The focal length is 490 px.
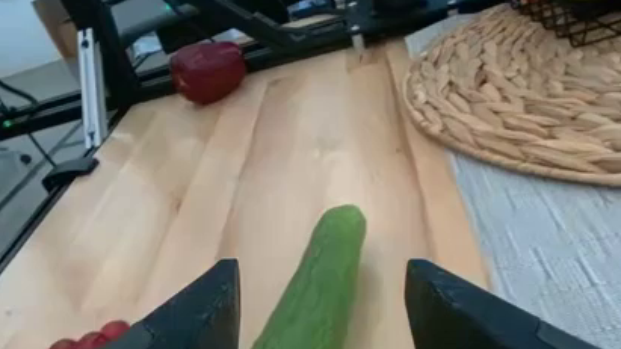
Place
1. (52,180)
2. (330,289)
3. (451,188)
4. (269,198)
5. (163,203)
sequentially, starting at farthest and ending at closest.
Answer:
(52,180)
(163,203)
(269,198)
(451,188)
(330,289)

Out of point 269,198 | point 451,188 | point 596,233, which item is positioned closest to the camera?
point 596,233

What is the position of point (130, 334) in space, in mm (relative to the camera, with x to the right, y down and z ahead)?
(-26, 23, 67)

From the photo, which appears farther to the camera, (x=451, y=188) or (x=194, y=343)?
(x=451, y=188)

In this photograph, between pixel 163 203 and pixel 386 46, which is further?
pixel 386 46

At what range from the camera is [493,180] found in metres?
0.309

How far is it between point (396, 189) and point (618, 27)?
24.2 centimetres

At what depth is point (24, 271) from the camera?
37.3 centimetres

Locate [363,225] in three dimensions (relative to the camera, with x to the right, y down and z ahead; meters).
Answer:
(0.029, 0.029, 0.272)

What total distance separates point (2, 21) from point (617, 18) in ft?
19.842

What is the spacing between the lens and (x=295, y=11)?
808 millimetres

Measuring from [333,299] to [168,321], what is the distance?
16.2cm

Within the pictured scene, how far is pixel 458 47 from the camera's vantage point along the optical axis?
464 mm

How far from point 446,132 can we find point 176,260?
0.210 metres

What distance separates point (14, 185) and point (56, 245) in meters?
2.968

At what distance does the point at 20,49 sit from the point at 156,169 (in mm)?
5853

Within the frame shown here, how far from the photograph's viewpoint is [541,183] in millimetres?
294

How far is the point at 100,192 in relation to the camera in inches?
17.82

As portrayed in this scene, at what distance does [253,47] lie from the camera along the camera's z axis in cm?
62.1

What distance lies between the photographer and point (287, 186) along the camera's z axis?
1.212 ft

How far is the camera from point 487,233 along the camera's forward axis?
0.892 ft

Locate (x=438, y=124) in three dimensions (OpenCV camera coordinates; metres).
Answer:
(0.093, -0.036, 0.366)

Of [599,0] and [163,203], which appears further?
[599,0]
